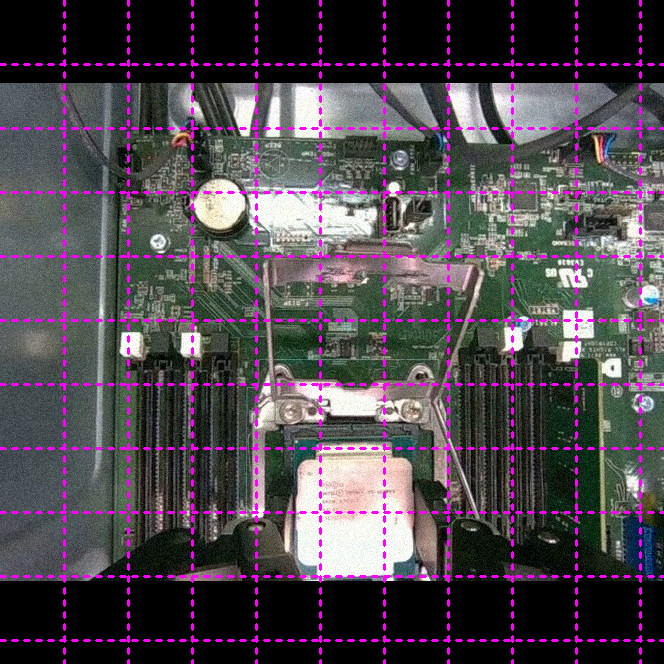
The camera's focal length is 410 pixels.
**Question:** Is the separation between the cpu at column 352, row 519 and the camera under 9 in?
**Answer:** Yep

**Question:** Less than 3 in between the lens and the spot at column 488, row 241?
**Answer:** Nope

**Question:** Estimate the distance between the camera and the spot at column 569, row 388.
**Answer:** Around 5.8 in

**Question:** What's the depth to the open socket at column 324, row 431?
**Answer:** Around 6.1 in

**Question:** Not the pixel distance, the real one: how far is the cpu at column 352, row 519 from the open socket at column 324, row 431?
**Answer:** Around 1.3 in

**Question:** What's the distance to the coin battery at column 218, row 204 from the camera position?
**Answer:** Around 6.2 in

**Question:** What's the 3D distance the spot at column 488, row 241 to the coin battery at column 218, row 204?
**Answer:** Around 4.3 in

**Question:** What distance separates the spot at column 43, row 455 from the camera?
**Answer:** Around 4.7 in

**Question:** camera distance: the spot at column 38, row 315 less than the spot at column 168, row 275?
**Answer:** Yep

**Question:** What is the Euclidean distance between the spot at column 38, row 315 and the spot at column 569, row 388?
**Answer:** Around 6.9 in

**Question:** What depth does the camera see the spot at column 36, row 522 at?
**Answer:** Around 4.6 in

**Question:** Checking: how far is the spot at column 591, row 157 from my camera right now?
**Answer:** Around 6.6 in

